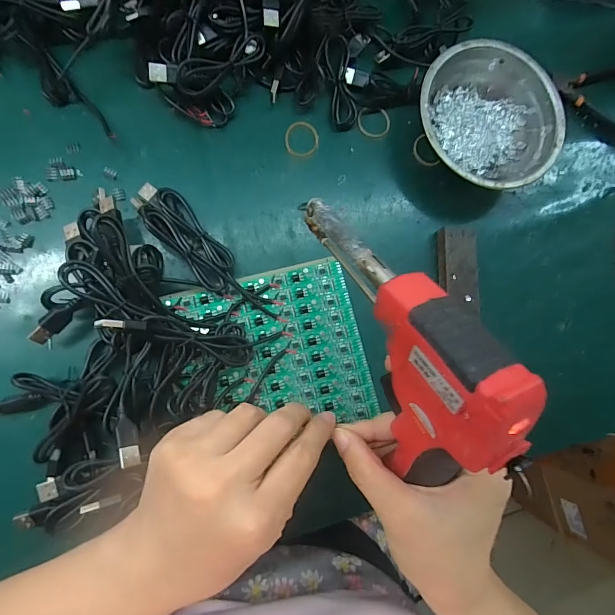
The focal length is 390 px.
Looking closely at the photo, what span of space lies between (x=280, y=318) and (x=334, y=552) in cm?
21.0

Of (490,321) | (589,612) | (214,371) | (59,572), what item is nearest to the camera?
(59,572)

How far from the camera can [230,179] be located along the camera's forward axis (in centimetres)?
32.4

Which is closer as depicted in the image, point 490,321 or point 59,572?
point 59,572

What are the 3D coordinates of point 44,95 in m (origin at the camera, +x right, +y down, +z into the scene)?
(-0.202, -0.162, 0.297)

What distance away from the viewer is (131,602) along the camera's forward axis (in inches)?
7.67

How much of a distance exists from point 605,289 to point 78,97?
0.49 m

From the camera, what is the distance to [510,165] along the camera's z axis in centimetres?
35.3

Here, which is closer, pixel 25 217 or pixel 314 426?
pixel 314 426

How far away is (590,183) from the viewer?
0.37m

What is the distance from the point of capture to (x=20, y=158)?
0.984ft

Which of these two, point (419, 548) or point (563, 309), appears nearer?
point (419, 548)

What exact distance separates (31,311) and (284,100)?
267 millimetres

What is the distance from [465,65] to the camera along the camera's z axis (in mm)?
333

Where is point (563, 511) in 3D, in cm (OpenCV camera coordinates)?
(56.6, 45.1, 85.6)

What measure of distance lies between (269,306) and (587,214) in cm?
31.2

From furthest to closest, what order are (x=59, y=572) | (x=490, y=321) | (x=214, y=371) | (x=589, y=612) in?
1. (x=589, y=612)
2. (x=490, y=321)
3. (x=214, y=371)
4. (x=59, y=572)

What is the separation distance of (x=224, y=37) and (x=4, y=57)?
0.548ft

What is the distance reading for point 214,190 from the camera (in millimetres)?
321

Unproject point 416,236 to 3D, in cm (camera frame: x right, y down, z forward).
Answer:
(9.6, -6.3, 34.3)

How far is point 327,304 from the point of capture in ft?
1.06

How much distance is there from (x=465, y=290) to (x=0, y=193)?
0.38 meters

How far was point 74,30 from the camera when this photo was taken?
0.30 metres
